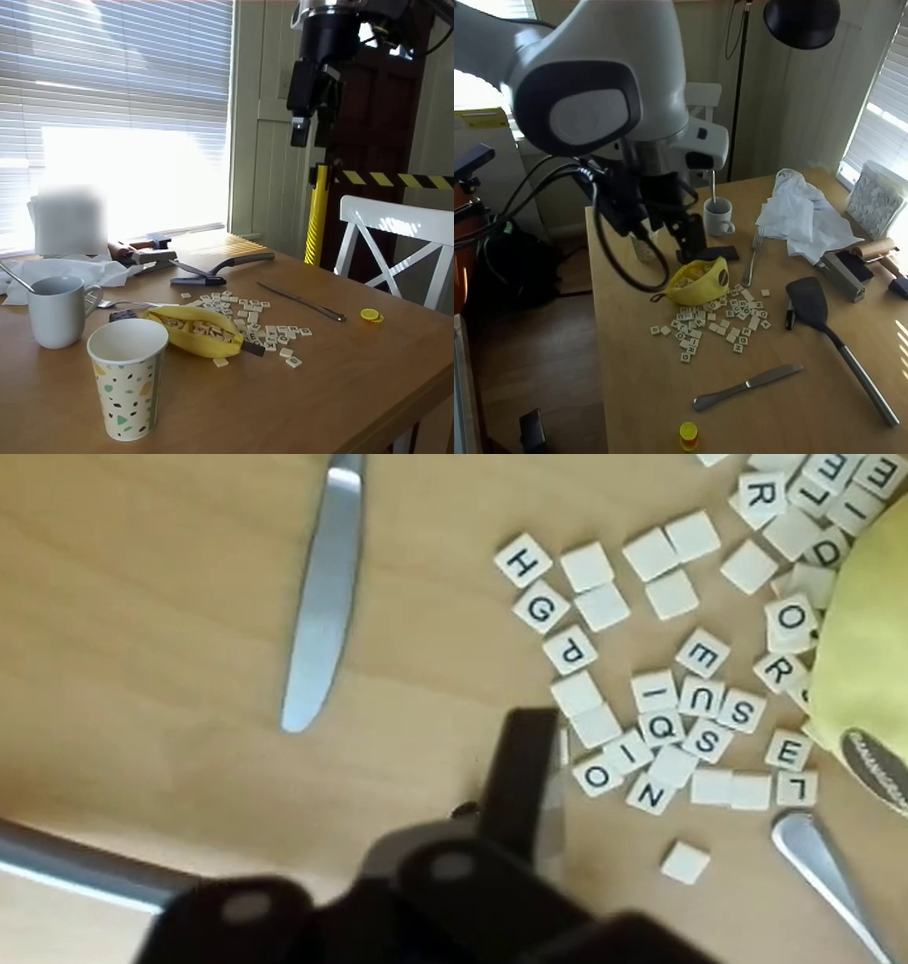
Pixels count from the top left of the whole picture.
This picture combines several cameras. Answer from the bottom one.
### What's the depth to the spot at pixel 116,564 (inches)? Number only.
21.0

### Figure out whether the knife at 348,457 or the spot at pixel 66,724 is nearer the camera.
knife at 348,457

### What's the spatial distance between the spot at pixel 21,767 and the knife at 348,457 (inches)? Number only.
9.3

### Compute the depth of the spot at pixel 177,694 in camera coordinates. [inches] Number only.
22.2

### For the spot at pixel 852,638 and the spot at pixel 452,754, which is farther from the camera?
spot at pixel 452,754

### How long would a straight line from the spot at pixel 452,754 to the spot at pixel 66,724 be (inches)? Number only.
7.1

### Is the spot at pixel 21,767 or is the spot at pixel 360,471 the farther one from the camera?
spot at pixel 21,767

